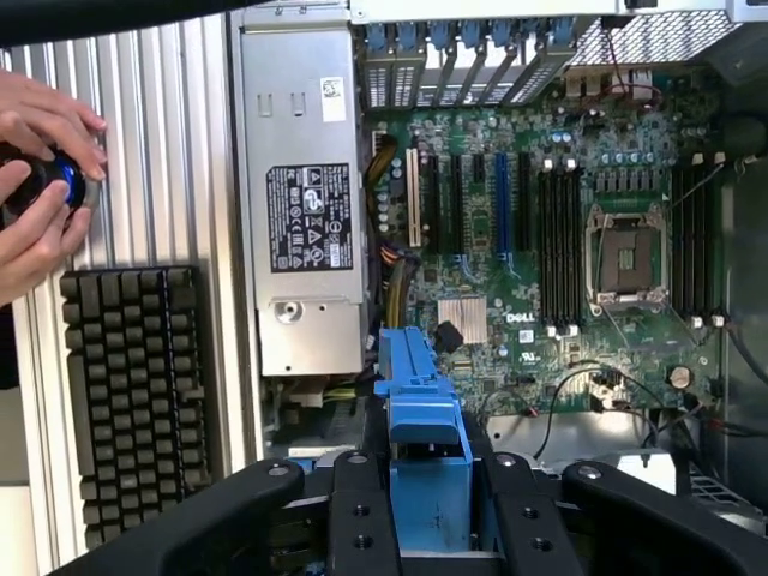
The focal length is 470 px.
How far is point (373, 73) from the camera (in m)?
0.343
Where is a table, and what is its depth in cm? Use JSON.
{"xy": [145, 157], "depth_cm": 45.4}
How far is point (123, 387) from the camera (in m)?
0.434
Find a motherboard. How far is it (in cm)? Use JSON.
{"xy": [540, 216], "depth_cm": 43.5}
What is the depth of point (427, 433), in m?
0.116
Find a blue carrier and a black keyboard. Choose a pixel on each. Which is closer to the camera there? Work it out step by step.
Blue carrier: at (414, 397), depth ≈ 12.9 cm
Black keyboard: at (133, 384), depth ≈ 44.0 cm
Comparison: 12.9 < 44.0
Closer to the camera: blue carrier
